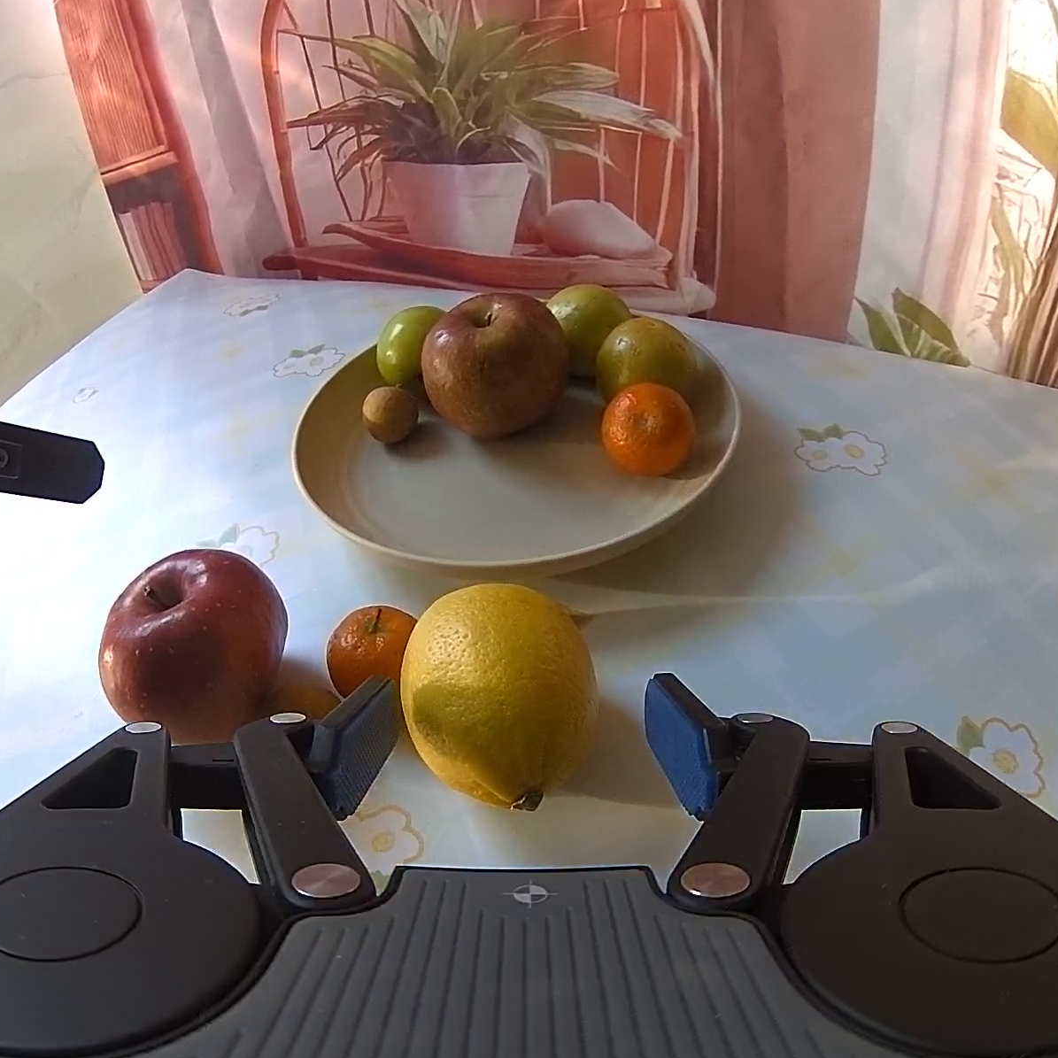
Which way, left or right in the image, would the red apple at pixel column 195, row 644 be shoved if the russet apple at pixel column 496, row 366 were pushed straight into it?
left
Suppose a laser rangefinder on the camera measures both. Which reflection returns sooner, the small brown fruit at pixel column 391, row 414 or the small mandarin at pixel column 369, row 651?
the small mandarin
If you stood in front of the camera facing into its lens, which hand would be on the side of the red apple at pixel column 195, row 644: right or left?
right
